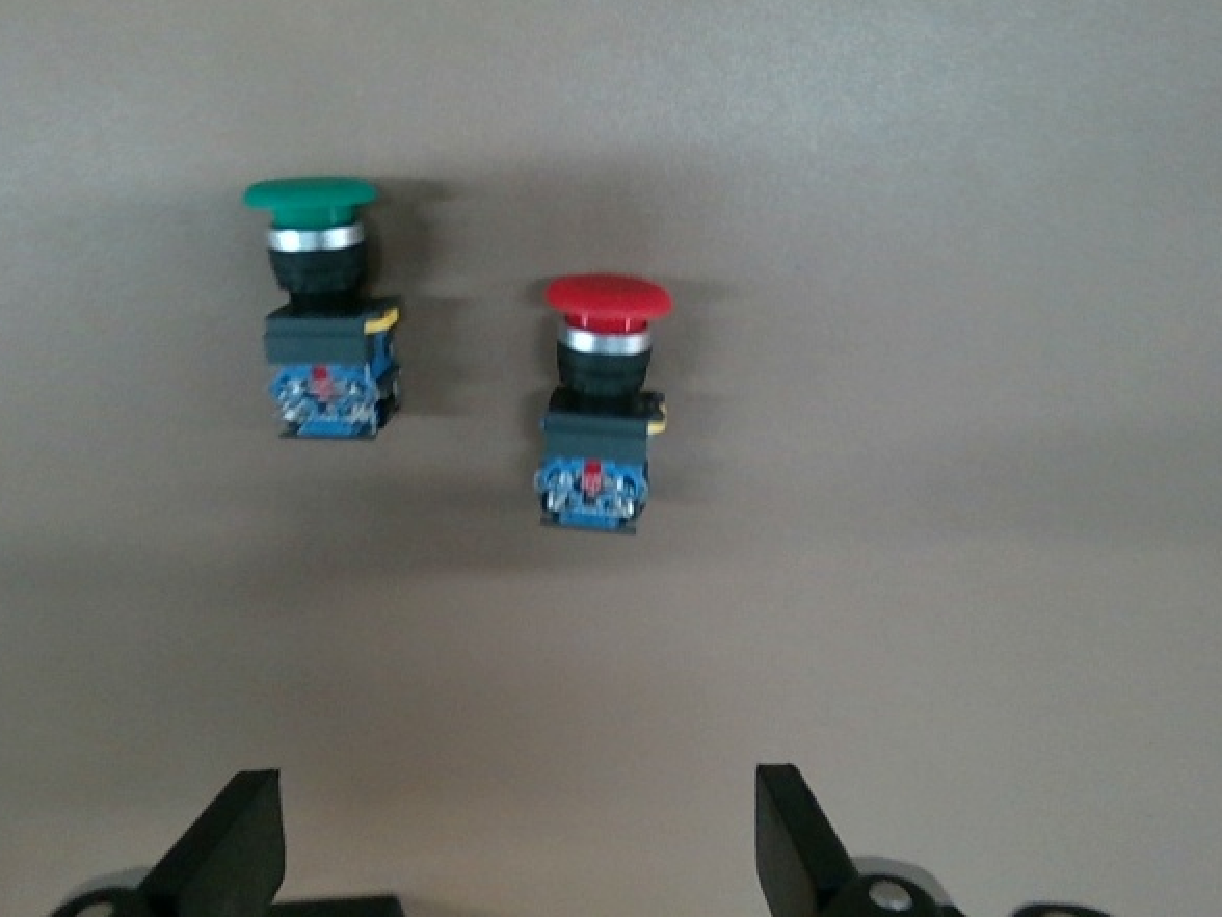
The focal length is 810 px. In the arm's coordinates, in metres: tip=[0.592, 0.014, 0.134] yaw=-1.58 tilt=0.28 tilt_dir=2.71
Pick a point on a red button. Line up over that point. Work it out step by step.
Red button: at (601, 302)
Spot straight below the gripper: (583, 512)
Gap right in the image ≈ 0.009 m
Gap up in the image ≈ 0.079 m
Image right, in the arm's axes = (cos(yaw), sin(yaw)) = (cos(-1.58), sin(-1.58)) = (-0.009, -1.000)
Image up, in the arm's axes = (-sin(yaw), cos(yaw)) = (1.000, -0.009)
Move = gap right × image right + gap up × image up = 0.009 × (-0.009, -1.000) + 0.079 × (1.000, -0.009) = (0.079, -0.010) m
New position = tip + move = (0.592, 0.014) + (0.079, -0.010) = (0.671, 0.004) m
Length of the move = √(0.079² + (-0.010)²) = 0.080 m
Lined up to begin with (within 0.02 m)? 0.080 ≥ 0.02, so no
